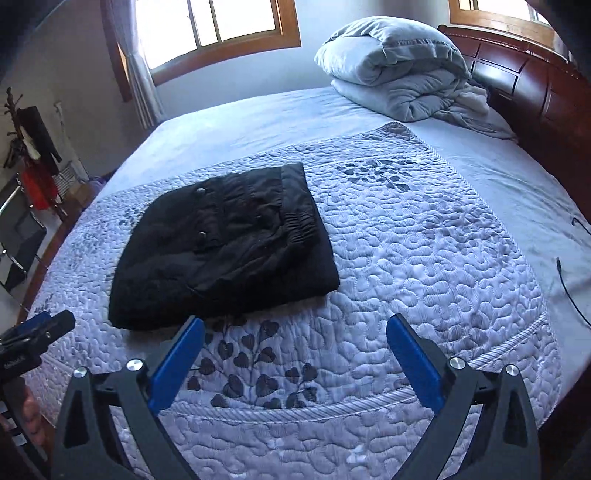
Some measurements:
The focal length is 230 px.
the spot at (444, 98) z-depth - 0.662 m
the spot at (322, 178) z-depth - 0.495 m
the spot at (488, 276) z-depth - 0.256 m
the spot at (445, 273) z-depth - 0.278 m
